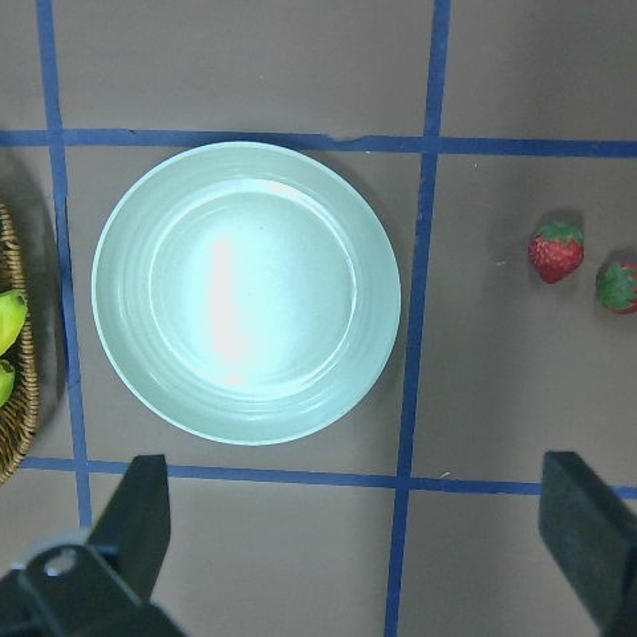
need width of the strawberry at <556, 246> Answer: About 3.2 centimetres.
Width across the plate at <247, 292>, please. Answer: About 19.6 centimetres.
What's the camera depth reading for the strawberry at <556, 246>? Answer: About 37.2 centimetres.
